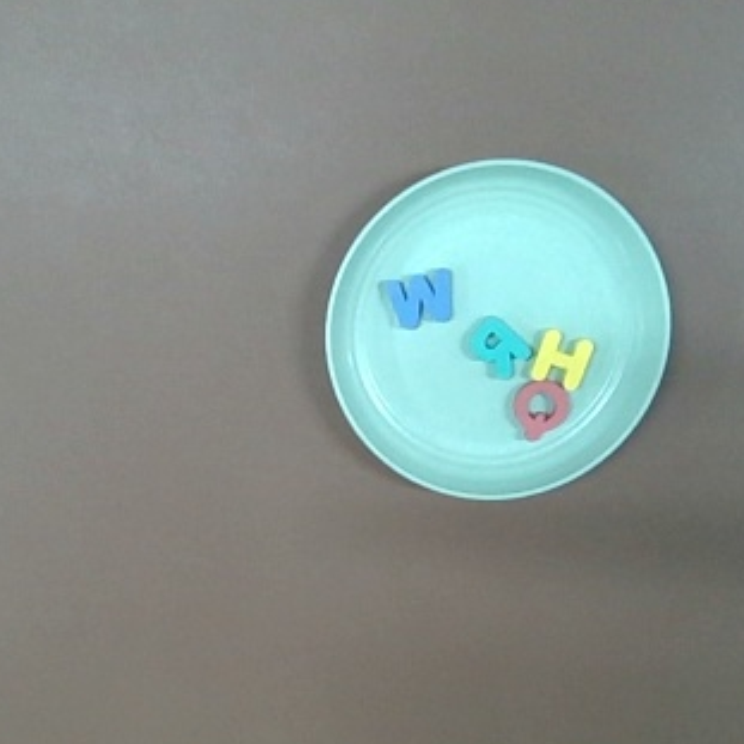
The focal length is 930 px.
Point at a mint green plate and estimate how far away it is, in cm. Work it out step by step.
Pixel: (541, 254)
Endpoints: (326, 330), (668, 330)
Size in the image = 668 − 326 = 342 px
Physical size ≈ 19.9 cm
Depth = focal length × physical size / size in the image = 930 × 19.9 / 342 = 54.1 cm
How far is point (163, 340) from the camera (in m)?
0.593
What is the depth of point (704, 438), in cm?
57.5
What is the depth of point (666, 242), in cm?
54.6
